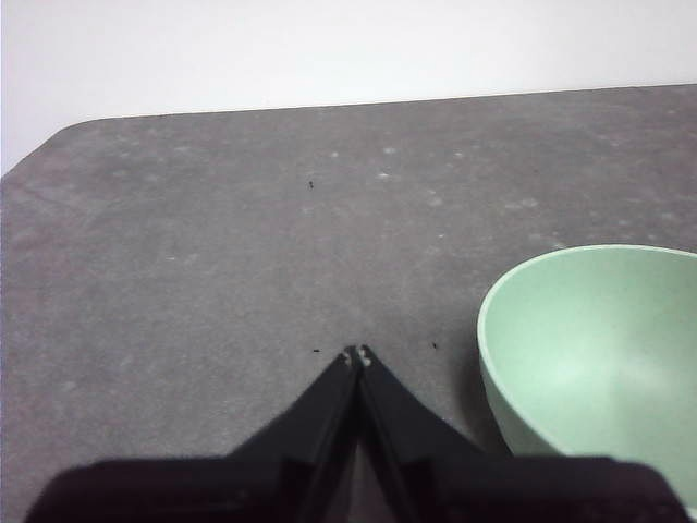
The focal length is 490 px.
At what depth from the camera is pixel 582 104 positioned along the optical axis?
0.714m

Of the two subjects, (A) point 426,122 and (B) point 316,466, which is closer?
(B) point 316,466

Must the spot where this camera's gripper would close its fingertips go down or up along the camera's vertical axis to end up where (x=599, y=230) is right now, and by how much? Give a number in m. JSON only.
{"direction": "up", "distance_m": 0.054}

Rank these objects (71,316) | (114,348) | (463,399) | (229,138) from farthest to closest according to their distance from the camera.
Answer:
(229,138) → (71,316) → (114,348) → (463,399)

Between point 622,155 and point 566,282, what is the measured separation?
14.58 inches

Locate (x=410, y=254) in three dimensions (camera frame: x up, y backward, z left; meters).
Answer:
(0.006, -0.397, -0.043)

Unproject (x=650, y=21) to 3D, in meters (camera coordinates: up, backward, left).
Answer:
(0.355, -0.729, -0.432)

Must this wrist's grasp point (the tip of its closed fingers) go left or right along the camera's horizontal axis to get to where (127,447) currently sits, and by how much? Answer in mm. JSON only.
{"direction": "left", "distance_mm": 116}

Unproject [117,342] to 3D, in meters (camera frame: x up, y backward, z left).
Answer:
(-0.052, -0.320, 0.154)

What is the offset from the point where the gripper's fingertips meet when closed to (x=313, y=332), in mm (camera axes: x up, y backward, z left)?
(-19, -189, 28)

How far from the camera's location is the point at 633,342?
0.265 m

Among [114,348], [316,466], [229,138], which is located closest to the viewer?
[316,466]

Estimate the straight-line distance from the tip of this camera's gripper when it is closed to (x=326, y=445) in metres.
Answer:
0.050

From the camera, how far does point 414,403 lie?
0.097 m

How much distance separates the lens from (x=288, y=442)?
0.083m

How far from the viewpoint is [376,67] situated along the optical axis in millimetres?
737

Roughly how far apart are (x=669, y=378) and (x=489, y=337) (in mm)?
112

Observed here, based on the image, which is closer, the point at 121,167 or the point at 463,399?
the point at 463,399

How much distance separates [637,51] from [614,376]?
68.4 centimetres

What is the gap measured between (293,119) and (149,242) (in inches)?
13.72

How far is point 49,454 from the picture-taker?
25.1 centimetres

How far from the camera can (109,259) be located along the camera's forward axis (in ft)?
1.329

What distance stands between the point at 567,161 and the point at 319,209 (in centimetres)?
28.0

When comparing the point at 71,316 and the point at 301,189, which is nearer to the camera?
the point at 71,316

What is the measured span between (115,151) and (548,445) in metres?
0.616

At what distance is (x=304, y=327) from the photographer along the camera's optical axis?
32.6 cm

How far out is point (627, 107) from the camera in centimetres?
69.0
